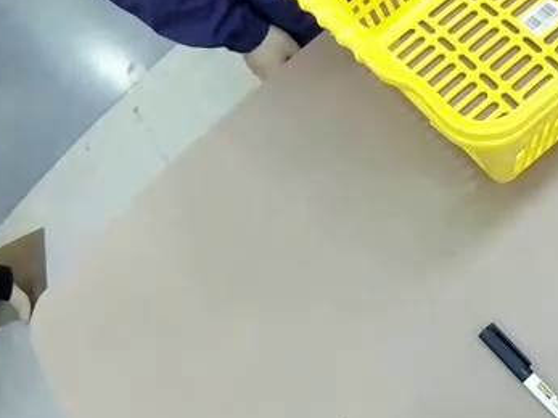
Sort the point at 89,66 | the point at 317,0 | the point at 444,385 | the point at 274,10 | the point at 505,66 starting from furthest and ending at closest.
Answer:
the point at 89,66, the point at 274,10, the point at 505,66, the point at 444,385, the point at 317,0

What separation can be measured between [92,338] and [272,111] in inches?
11.42

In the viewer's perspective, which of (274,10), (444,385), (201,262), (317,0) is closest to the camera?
(317,0)

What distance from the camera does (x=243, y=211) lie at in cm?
53.6

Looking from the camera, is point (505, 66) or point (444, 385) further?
point (505, 66)

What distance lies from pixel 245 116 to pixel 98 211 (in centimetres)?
134.7

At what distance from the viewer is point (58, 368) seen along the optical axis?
0.578 meters

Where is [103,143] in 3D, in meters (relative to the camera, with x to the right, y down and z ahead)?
(-0.584, -0.219, 1.875)

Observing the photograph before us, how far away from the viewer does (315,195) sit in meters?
0.511

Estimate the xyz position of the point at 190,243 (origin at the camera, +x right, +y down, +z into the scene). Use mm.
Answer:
(-84, 32, 549)

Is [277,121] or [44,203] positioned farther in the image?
[44,203]

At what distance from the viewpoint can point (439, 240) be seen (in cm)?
45.6

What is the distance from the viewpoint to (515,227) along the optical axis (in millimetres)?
434

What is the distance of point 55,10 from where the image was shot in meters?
2.236

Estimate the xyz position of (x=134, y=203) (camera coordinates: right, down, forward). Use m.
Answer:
(-0.150, -0.007, 0.591)

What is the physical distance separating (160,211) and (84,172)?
4.620 feet

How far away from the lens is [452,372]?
0.422 metres

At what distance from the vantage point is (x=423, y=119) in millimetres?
491

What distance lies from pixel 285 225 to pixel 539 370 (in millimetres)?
247

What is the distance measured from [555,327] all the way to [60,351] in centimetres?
48.5

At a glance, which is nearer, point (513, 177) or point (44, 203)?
point (513, 177)

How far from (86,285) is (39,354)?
0.100 m

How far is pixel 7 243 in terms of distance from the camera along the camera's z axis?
6.348 feet
